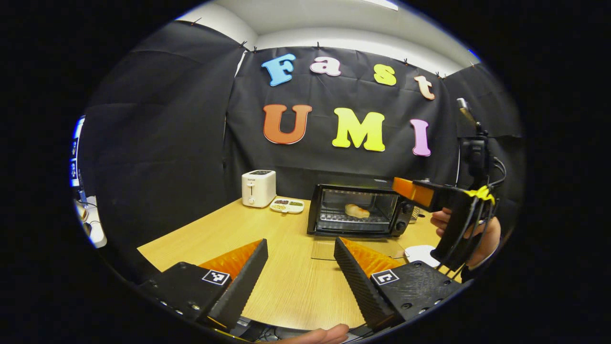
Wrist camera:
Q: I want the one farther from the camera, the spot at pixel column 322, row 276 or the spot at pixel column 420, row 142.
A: spot at pixel column 420, row 142
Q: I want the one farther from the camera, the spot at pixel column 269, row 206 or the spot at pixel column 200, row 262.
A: spot at pixel column 269, row 206
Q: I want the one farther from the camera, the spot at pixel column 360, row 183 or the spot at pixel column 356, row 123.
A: spot at pixel column 356, row 123
